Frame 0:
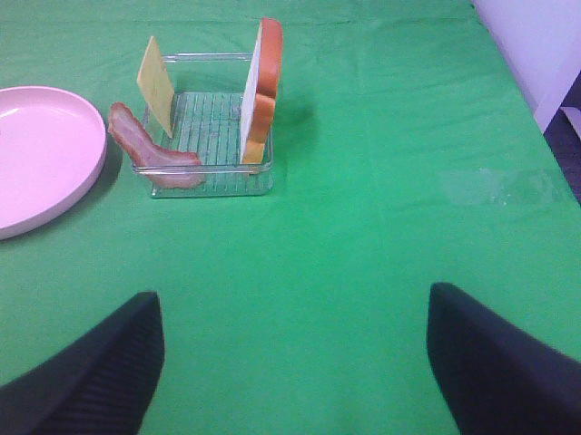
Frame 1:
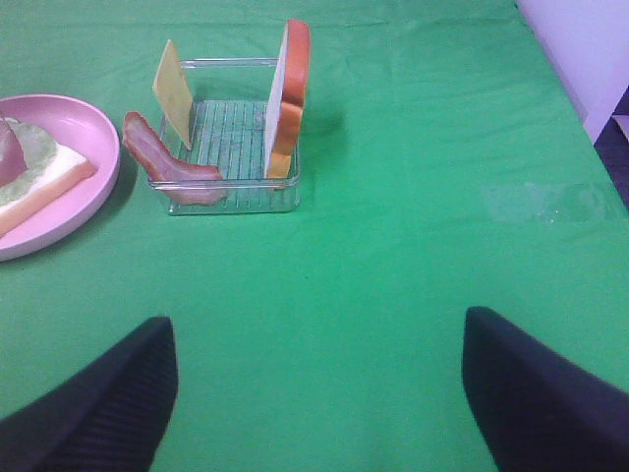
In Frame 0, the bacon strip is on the left.
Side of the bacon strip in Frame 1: left.
